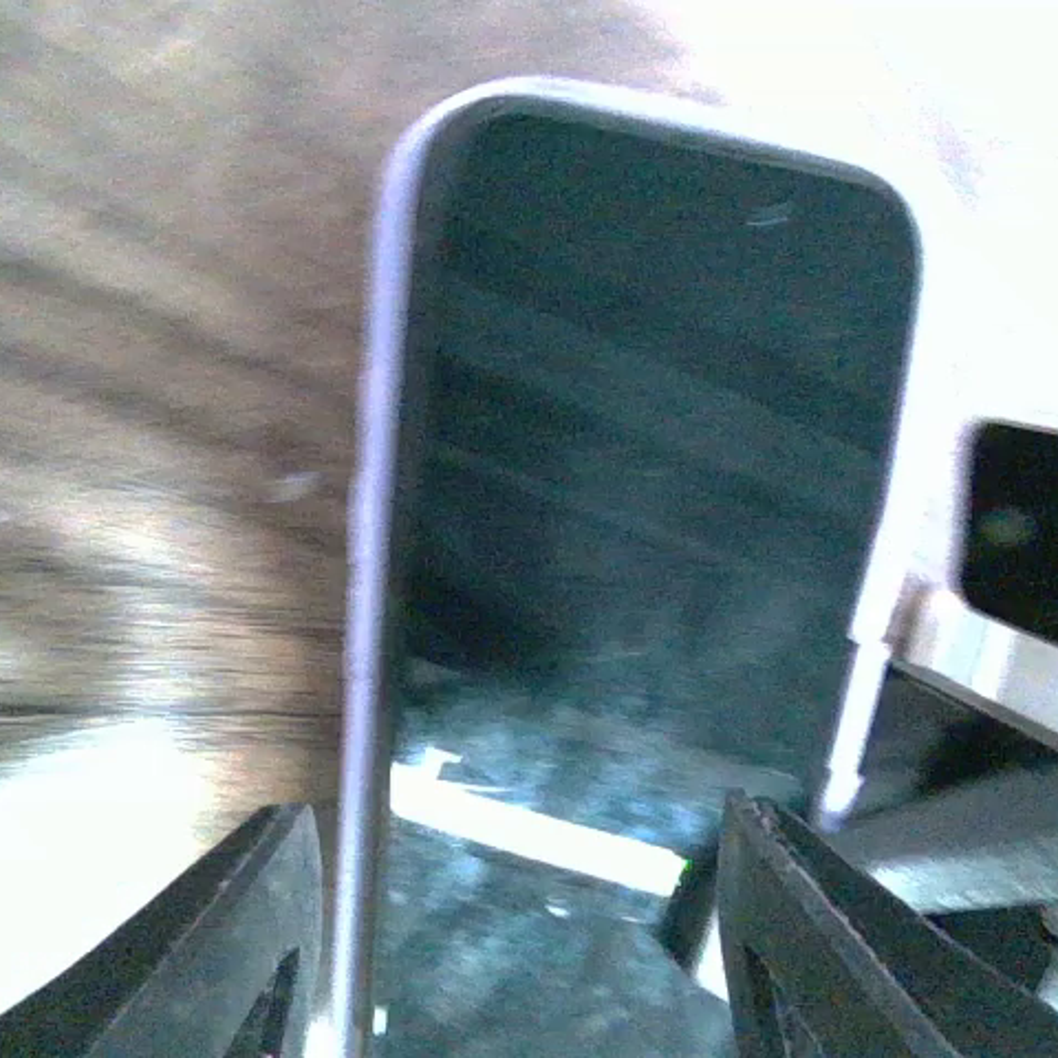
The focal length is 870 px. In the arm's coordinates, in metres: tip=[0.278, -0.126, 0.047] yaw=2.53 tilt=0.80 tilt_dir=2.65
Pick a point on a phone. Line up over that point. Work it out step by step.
Phone: pixel (640, 325)
Spot straight below the gripper: (301, 708)
Gap right in the image ≈ 0.050 m
Gap up in the image ≈ 0.051 m
Image right, in the arm's axes = (cos(yaw), sin(yaw)) = (cos(2.53), sin(2.53)) = (-0.819, 0.574)
Image up, in the arm's axes = (-sin(yaw), cos(yaw)) = (-0.574, -0.819)
Move = gap right × image right + gap up × image up = 0.050 × (-0.819, 0.574) + 0.051 × (-0.574, -0.819) = (-0.070, -0.013) m
Goal = tip + move = (0.278, -0.126) + (-0.070, -0.013) = (0.208, -0.139) m
Length of the move = √((-0.070)² + (-0.013)²) = 0.071 m
Lined up before the move (within 0.02 m)? 0.071 ≥ 0.02, so no
